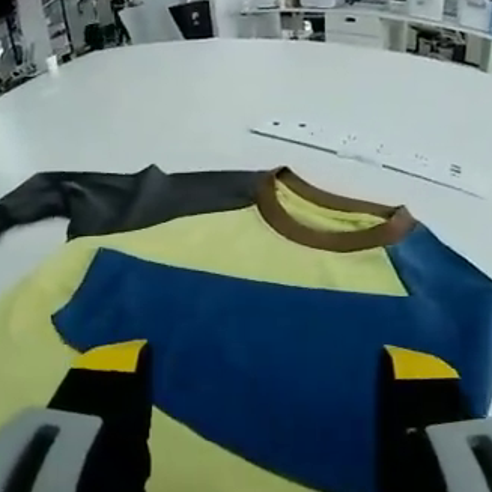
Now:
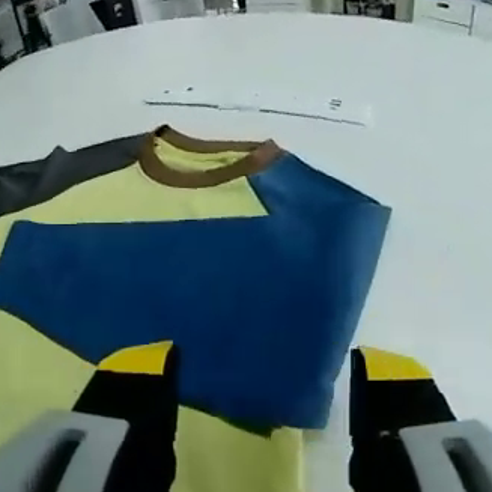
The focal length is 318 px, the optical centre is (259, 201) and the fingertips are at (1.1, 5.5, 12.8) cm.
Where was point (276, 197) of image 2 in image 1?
[414, 276]
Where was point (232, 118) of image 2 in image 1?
[348, 167]
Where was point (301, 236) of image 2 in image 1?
[441, 326]
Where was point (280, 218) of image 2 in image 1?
[420, 301]
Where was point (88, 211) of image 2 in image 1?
[196, 254]
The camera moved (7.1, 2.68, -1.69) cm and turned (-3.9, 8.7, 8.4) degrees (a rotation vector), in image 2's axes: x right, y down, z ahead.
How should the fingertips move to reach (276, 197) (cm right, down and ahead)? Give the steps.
Same point in image 1: (414, 276)
Lens distortion: too large to triangulate
Depth ≈ 23.6 cm
Right of the camera = (x − centre x) × depth / focal length = (276 − 259) × 23.6 / 318 = 1.3 cm
Down from the camera = (y − centre y) × depth / focal length = (197 − 201) × 23.6 / 318 = -0.3 cm
From the fingertips = (right, down, depth) − fingertips = (1.3, -0.3, 23.6) − (1.1, 5.5, 12.8) = (0.2, -5.8, 10.8) cm
Is that point where the fingertips would close? no
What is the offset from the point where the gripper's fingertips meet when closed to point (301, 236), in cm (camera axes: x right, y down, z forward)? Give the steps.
Same point in image 1: (441, 326)
Lens distortion: too large to triangulate
Depth ≈ 20.5 cm
Right of the camera = (x − centre x) × depth / focal length = (301 − 259) × 20.5 / 318 = 2.7 cm
Down from the camera = (y − centre y) × depth / focal length = (236 − 201) × 20.5 / 318 = 2.3 cm
From the fingertips = (right, down, depth) − fingertips = (2.7, 2.3, 20.5) − (1.1, 5.5, 12.8) = (1.6, -3.2, 7.7) cm
Is that point where the fingertips would close? no
